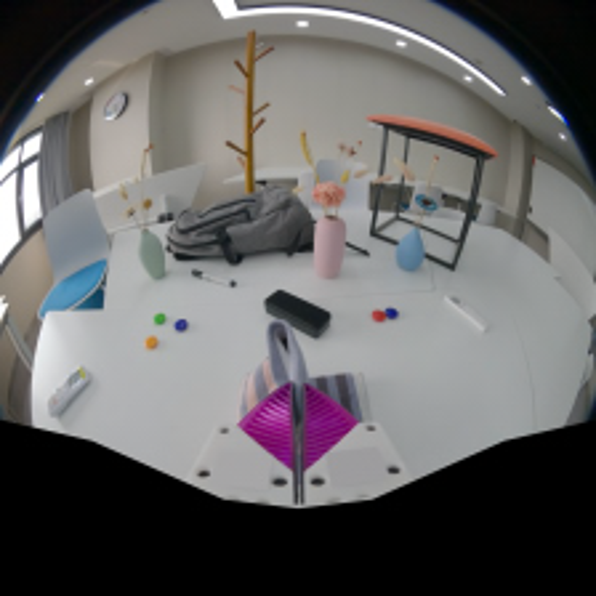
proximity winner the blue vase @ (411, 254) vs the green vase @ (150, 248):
the green vase
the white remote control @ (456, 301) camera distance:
49.9cm
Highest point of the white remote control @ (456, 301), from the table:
1.6cm
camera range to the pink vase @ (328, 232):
51.4cm
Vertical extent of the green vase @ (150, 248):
13.5cm
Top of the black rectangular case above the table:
3.4cm
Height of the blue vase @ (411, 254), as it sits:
10.8cm
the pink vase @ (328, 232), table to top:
14.1cm
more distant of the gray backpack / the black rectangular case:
the gray backpack
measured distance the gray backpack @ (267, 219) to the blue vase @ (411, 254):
41.4cm
